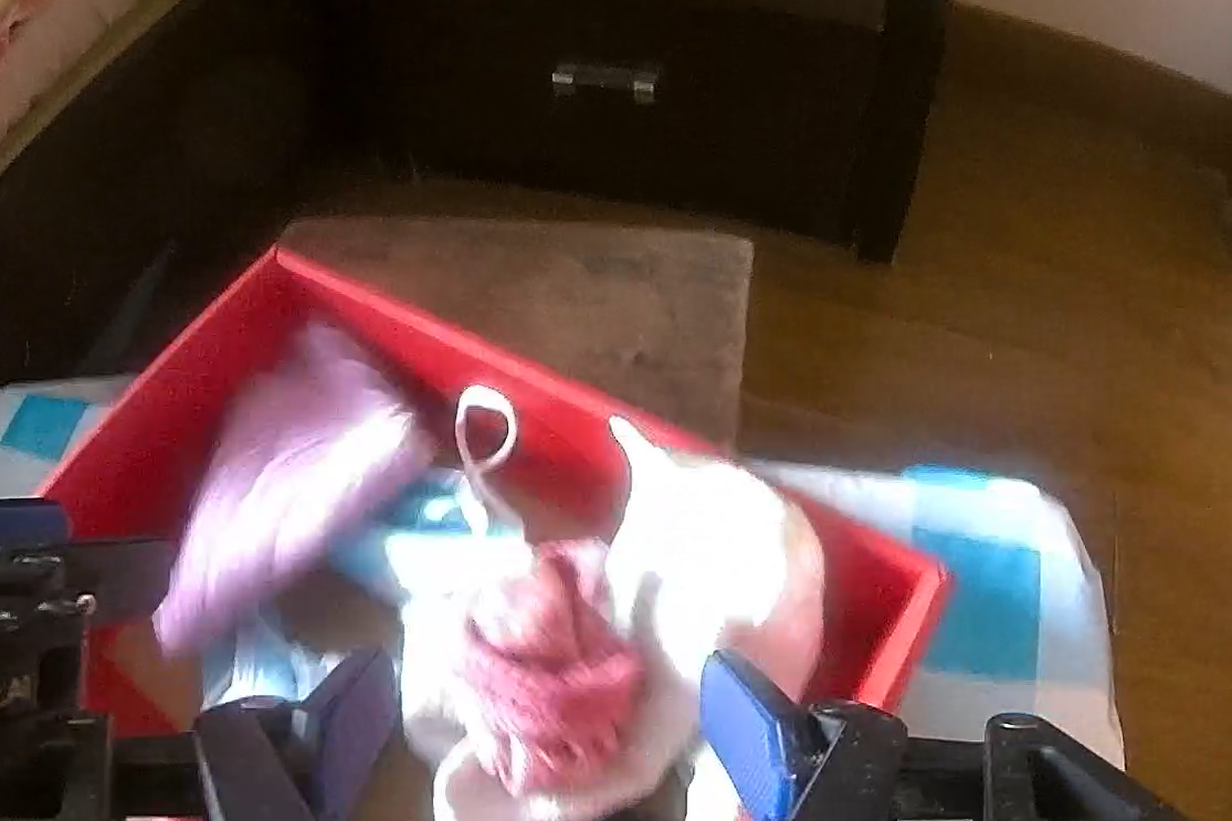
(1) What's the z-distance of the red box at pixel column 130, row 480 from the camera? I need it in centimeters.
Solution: Close to 29.5 centimeters.
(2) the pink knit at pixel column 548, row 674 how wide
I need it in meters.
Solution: Close to 0.047 meters.
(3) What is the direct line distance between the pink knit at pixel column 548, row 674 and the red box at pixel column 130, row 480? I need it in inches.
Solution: About 7.4 inches, straight-line.
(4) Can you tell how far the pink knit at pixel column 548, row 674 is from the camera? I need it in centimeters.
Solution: 22.0 centimeters, roughly.
